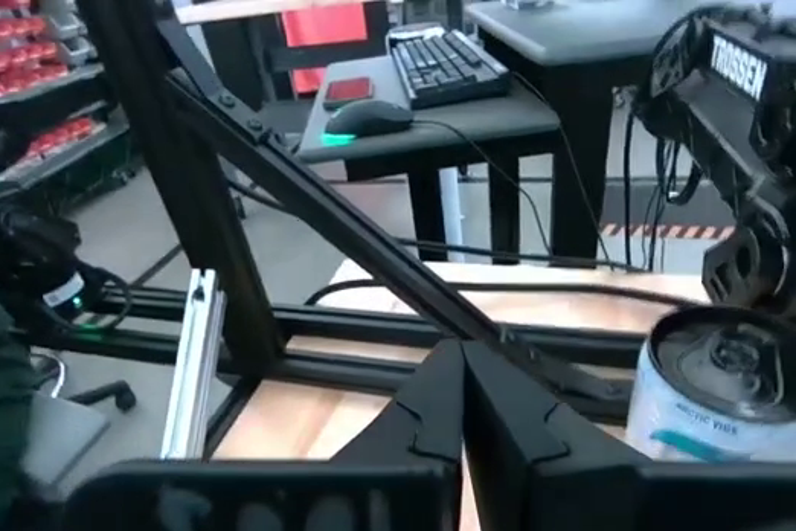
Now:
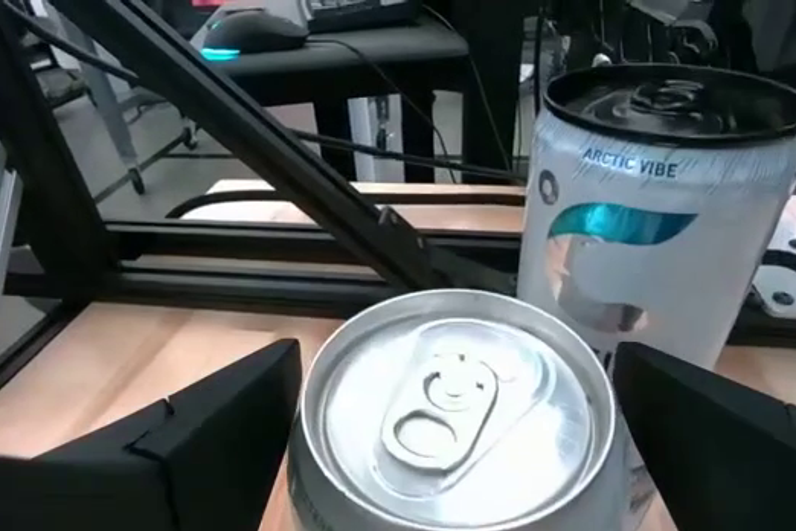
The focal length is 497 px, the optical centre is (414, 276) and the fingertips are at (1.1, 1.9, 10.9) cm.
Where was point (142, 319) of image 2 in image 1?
[305, 397]
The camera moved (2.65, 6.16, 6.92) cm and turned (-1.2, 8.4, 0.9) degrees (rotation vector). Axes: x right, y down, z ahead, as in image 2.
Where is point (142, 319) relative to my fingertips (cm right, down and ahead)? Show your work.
Match in image 1: (305, 397)
Lens distortion: small
With the camera's turn undone = (305, 397) rotated by (1.2, -8.4, -0.9) degrees = (228, 393)
Shift in x = 228 - 142 = 86 px
Pixels from centre = 228 - 414 = -186 px
Depth = (focal length · move right - pixels from centre · move ahead) / shift = (497 · 2.65 - (-186) · 6.92) / 86 = (1317.05 - (-1287.12)) / 86 = 2604.17 / 86 = 30.3 cm
Right of the camera ≈ -16.8 cm
Down from the camera ≈ 2.7 cm
Offset = (right, down, depth) - fingertips = (-16.8, 2.7, 30.3) - (1.1, 1.9, 10.9) = (-17.9, 0.8, 19.4) cm
Is that point where the fingertips would close? no
